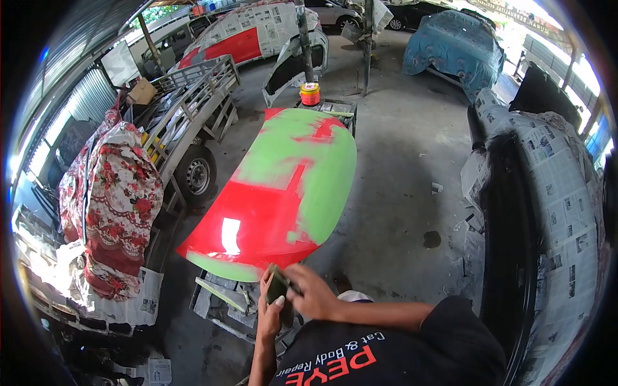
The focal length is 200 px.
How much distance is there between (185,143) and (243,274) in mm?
1200

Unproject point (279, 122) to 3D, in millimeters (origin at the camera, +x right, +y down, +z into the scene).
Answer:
(-252, -529, 1309)

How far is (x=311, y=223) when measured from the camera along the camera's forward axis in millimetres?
875

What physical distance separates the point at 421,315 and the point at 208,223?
1039 mm

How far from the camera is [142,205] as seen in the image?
93.9cm

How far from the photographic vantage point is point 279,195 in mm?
952

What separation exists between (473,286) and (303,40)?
331.4cm

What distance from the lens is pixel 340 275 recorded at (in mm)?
1489

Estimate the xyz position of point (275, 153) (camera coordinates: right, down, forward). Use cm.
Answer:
(-22.7, -25.1, 110.3)

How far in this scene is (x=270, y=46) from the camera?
307.6 centimetres

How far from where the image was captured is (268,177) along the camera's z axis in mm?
1010

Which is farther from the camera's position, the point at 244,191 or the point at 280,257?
the point at 244,191

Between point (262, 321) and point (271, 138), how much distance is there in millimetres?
1048

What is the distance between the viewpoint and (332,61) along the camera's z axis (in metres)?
2.80

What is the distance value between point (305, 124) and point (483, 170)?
5.327 feet

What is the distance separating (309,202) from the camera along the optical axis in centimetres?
91.3

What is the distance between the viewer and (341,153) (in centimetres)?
105.5

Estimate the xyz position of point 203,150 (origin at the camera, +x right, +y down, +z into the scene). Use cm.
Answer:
(-114.5, -48.1, 175.9)

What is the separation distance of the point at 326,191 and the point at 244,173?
480 millimetres
